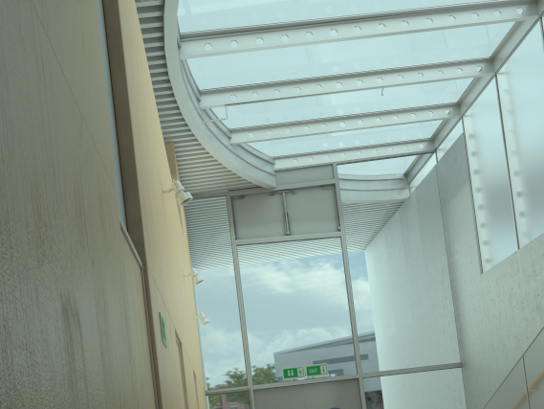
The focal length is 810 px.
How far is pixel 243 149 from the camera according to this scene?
1422cm

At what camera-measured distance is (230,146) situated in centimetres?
1358

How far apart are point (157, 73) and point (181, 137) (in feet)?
7.12

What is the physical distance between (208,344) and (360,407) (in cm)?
295

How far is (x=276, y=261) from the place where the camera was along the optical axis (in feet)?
48.8

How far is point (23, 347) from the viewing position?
1.17 meters

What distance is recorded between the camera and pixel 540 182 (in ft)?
35.4

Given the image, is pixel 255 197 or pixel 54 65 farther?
pixel 255 197

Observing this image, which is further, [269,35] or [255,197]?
[255,197]

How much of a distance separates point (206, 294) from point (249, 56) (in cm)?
500

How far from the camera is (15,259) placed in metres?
1.21

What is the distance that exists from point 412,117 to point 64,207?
513 inches

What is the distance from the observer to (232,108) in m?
12.8

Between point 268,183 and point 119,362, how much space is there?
1272cm

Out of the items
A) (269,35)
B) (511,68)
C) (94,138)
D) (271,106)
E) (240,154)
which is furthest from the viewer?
(240,154)

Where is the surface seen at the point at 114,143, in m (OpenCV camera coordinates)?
(-0.69, -0.25, 3.81)

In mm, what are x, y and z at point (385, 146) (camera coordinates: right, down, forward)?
(2128, -1047, 15594)

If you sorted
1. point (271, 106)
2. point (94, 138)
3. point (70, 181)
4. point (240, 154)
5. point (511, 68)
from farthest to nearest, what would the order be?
1. point (240, 154)
2. point (271, 106)
3. point (511, 68)
4. point (94, 138)
5. point (70, 181)

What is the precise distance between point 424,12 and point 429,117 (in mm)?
3562

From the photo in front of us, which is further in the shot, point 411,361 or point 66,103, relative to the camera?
point 411,361

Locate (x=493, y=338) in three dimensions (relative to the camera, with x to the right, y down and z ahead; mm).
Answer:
(3558, 2102, 12712)

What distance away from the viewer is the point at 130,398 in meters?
2.40

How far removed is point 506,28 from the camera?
11457mm
